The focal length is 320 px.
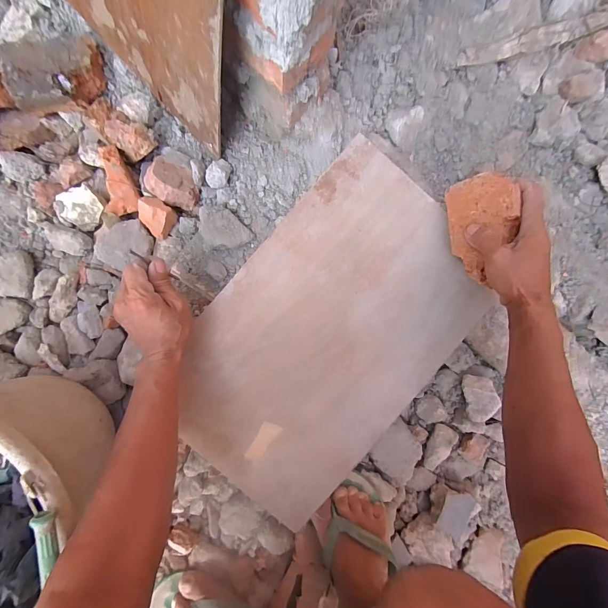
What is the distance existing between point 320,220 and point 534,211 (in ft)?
0.809

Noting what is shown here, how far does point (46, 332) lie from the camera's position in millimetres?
470

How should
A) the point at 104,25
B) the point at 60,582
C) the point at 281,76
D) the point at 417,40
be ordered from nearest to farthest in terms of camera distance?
the point at 60,582 < the point at 281,76 < the point at 104,25 < the point at 417,40

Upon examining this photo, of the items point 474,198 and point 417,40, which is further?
point 417,40

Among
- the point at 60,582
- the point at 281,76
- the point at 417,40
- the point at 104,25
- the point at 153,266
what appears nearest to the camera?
the point at 60,582

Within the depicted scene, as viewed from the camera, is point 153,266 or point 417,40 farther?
point 417,40

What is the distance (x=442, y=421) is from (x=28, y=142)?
2.432ft

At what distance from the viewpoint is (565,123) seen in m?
0.474

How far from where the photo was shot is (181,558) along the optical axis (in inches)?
19.95

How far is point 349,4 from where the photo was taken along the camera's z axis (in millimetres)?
445

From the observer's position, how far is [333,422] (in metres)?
0.450

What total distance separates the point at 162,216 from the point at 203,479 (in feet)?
1.330

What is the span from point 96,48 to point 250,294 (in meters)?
0.400

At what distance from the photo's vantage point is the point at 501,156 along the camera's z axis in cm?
47.6

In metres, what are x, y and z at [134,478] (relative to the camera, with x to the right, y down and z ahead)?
(-0.161, 0.165, 0.302)

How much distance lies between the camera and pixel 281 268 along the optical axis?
430 millimetres

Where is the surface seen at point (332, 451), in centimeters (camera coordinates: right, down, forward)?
(4.1, 21.0, 45.3)

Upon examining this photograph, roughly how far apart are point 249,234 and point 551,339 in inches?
14.96

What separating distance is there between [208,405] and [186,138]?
0.385 m

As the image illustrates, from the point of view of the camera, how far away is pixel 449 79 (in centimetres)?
46.8

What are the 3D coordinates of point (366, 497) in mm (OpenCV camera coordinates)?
(94, 292, 479)

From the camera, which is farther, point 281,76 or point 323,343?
point 323,343

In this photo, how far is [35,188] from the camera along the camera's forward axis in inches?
18.37
